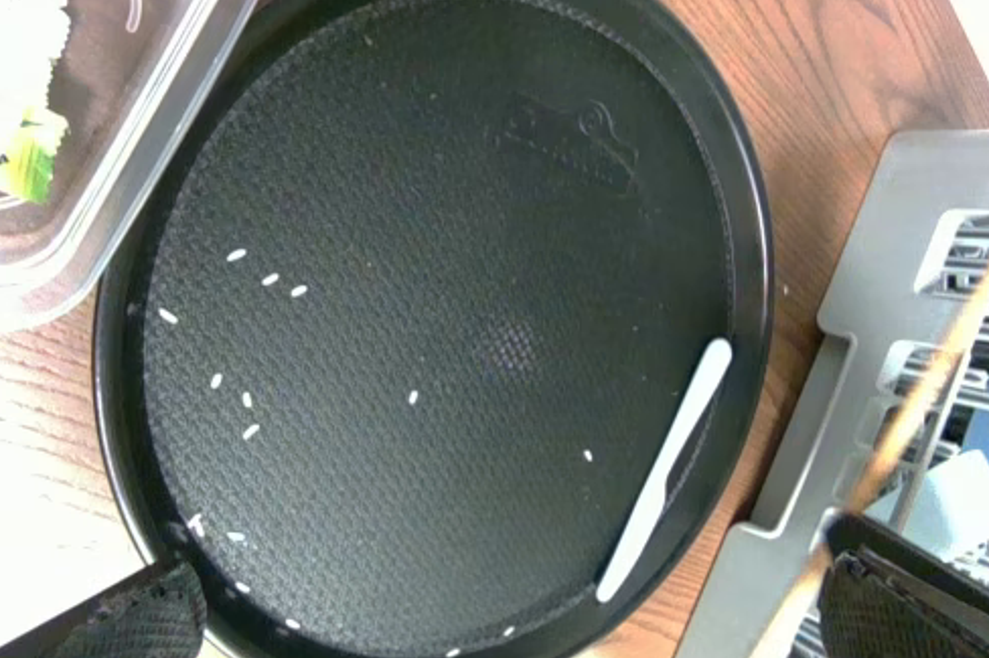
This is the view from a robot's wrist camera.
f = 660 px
The Euclidean distance from the gripper fingertips to the white spoon is 12.8 inches.
The lateral and vertical move bringing the gripper in line with the yellow wrapper is 5.3 inches left and 1.7 inches up.
The approach-axis offset between the TCP and the yellow wrapper is 4.7 inches.
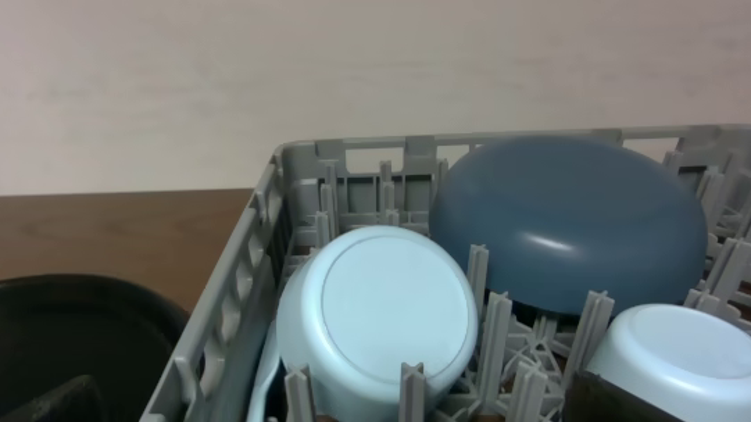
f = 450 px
The Euclidean distance from the gripper fingertips to the rack at [225, 340] is 7.2 inches.
The approach-axis offset between the TCP and the pale-blue bowl at [378, 322] is 4.8 inches.
